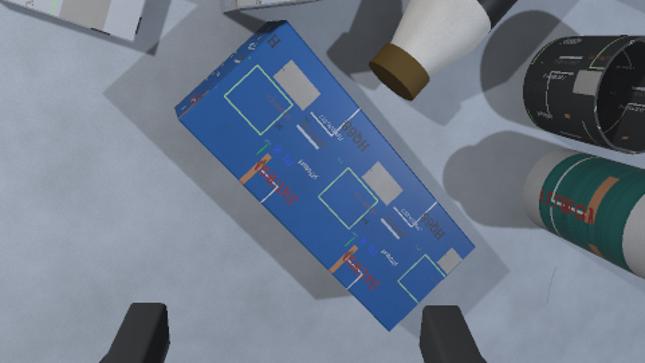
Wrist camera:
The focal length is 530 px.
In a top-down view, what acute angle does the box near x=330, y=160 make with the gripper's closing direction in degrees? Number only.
48
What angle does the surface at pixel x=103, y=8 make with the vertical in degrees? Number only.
90
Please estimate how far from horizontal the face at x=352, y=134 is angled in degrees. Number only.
0
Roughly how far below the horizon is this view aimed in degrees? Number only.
66
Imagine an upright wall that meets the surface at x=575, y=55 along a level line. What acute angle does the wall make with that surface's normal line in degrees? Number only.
89
